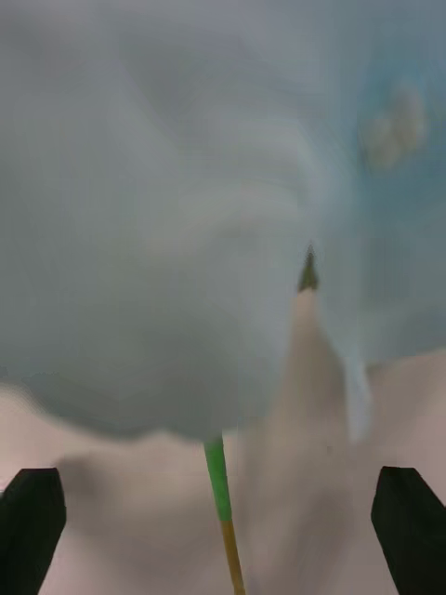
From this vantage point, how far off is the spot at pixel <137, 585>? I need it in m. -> 0.115 metres
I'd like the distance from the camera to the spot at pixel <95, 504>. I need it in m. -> 0.113 metres
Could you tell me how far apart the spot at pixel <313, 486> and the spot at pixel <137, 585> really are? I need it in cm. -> 6.4 centimetres
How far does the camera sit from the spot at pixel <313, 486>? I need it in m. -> 0.119 metres
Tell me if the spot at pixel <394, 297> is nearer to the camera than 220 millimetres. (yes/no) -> Yes
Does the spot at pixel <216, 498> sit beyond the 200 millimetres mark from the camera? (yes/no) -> No
